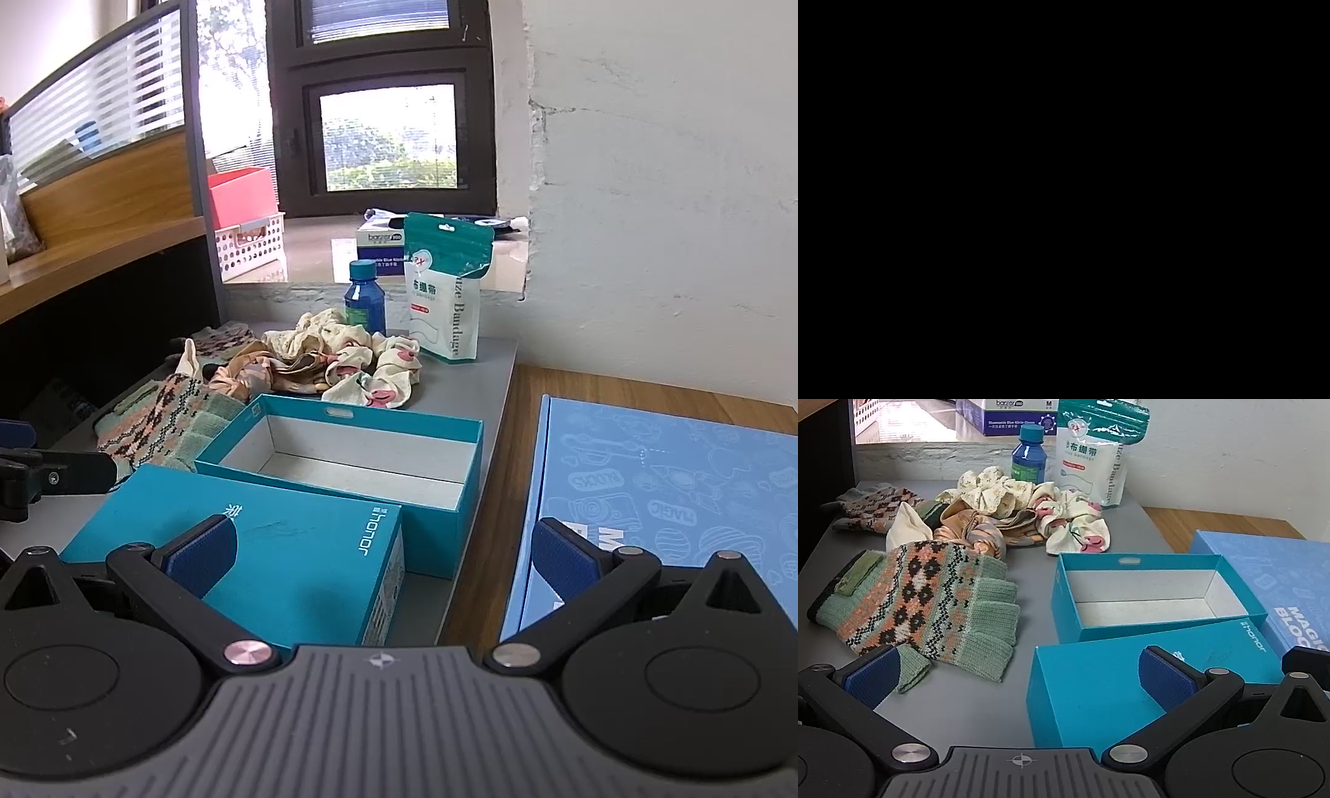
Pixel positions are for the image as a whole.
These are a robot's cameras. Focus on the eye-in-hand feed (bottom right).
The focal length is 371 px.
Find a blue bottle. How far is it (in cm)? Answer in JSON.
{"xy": [1029, 455], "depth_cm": 43.4}
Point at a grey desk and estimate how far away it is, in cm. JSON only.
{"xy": [945, 707], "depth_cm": 21.9}
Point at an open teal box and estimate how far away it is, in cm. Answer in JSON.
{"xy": [1148, 599], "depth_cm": 31.7}
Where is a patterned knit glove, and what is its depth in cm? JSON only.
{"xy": [920, 604], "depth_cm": 26.7}
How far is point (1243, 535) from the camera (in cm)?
40.9
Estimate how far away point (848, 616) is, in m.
0.26
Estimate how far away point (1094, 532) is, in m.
0.39
